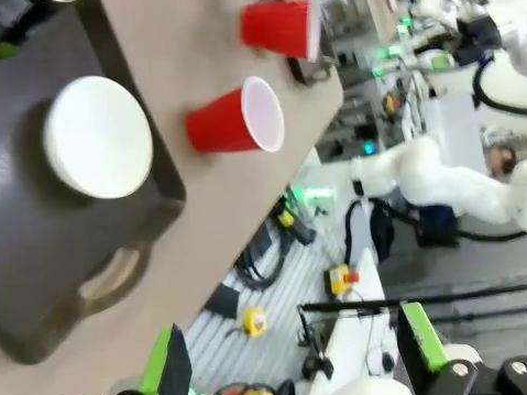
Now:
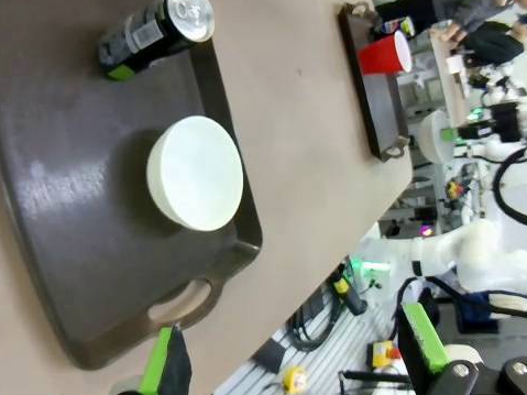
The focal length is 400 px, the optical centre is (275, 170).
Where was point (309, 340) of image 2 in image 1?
[262, 279]
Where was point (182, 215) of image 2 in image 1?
[87, 187]
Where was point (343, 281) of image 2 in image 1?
[287, 213]
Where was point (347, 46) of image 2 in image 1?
out of view
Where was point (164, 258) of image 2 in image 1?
[84, 231]
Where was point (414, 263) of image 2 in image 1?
[355, 184]
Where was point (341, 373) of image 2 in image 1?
[300, 307]
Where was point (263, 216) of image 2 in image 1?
[182, 165]
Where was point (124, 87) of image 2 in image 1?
[12, 62]
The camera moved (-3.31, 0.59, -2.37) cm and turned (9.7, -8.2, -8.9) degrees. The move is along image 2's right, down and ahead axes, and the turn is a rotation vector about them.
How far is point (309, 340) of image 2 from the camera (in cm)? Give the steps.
Match in image 1: (262, 279)
Lens distortion: too large to triangulate
Depth by eye ≈ 86.4 cm
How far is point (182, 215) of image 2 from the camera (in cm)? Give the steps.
Match in image 1: (87, 187)
Lens distortion: too large to triangulate
Depth by eye ≈ 35.0 cm
